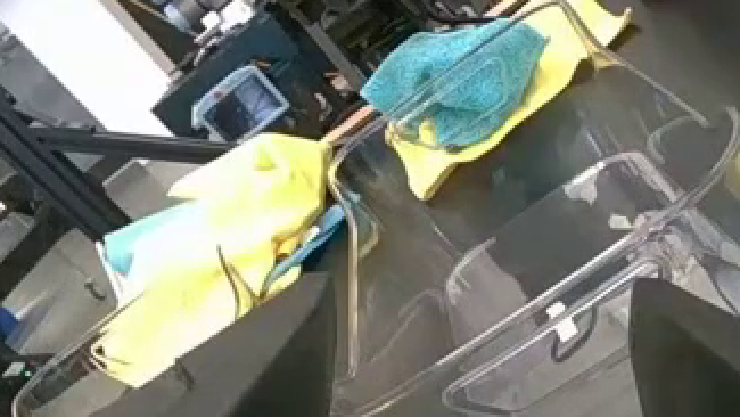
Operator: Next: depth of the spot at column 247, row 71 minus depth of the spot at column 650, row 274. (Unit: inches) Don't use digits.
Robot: one hundred six inches
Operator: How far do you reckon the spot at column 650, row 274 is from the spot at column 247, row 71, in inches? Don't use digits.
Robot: one hundred ten inches
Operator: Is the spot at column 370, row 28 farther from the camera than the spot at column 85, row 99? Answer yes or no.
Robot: no
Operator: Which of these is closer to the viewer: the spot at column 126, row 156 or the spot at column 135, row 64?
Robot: the spot at column 126, row 156
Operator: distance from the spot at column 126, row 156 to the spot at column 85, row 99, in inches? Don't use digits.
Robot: one hundred ninety-seven inches
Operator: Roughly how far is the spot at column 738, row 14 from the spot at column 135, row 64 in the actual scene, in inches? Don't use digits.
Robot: two hundred six inches
